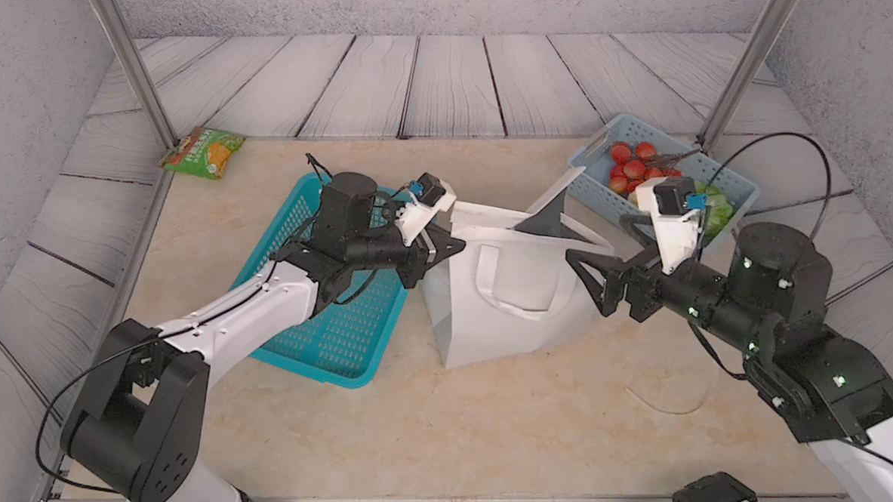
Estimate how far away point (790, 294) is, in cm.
46.5
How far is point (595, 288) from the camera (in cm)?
61.3
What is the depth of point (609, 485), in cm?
80.0
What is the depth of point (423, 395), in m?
0.89
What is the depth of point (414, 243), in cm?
72.8
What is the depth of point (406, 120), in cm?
124.0
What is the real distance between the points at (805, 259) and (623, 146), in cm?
74.2
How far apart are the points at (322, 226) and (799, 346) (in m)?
0.49
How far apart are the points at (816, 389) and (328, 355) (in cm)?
66.7
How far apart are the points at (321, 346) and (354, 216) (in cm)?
37.1
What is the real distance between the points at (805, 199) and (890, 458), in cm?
66.9
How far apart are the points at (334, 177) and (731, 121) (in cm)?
93.2
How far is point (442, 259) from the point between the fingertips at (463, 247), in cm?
3.8
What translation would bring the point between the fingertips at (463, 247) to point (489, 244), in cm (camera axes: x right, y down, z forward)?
3.8, -0.4, 0.9
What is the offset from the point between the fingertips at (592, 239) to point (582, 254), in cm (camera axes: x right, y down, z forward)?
-2.7, 1.0, -4.9
